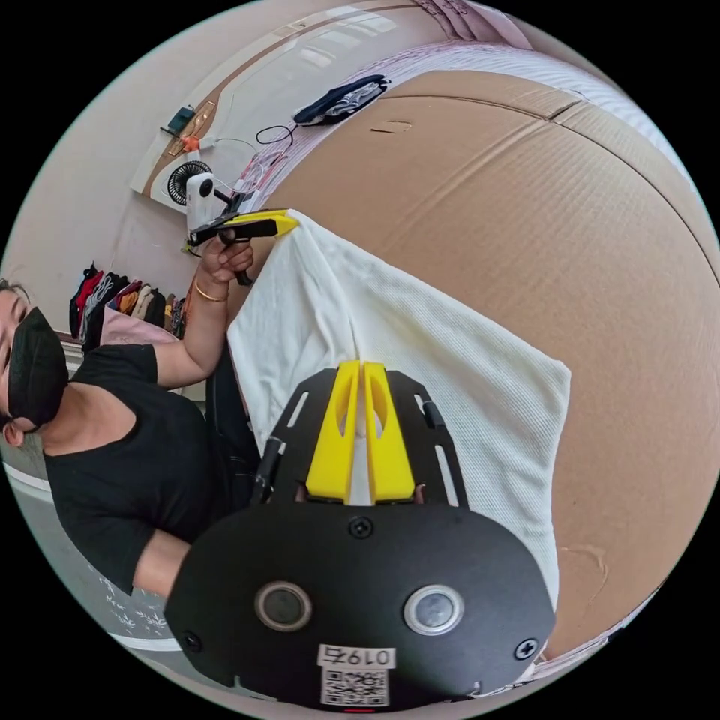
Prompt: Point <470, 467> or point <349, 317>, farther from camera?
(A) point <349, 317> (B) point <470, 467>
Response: A

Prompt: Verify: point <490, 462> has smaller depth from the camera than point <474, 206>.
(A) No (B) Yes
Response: B

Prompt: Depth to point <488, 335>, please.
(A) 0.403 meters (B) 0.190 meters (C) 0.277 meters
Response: B

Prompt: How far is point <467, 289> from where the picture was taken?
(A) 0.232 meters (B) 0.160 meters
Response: A

